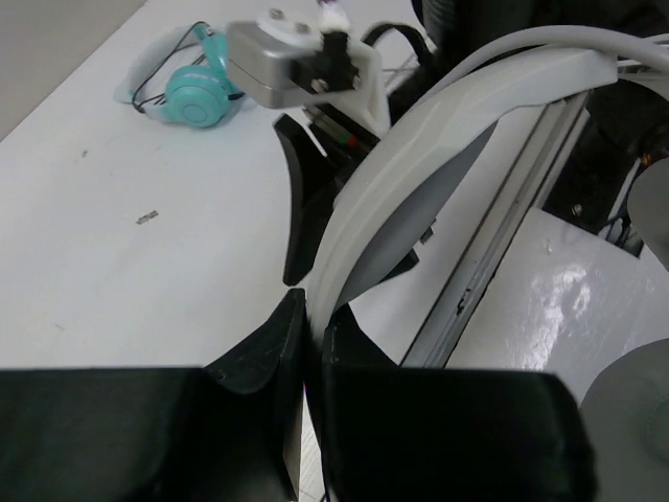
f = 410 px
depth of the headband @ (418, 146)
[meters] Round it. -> 0.10
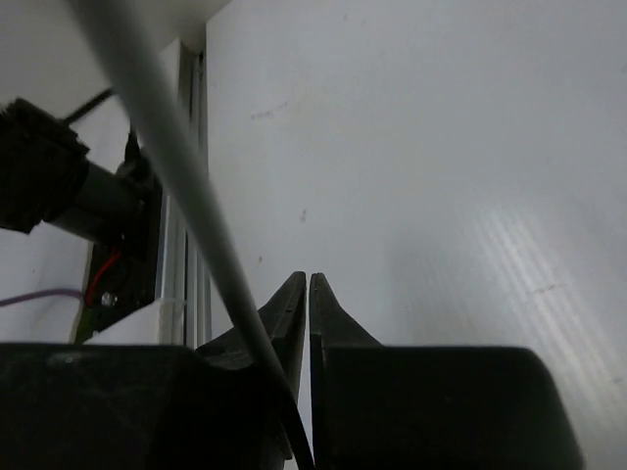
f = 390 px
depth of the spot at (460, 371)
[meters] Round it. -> 0.03
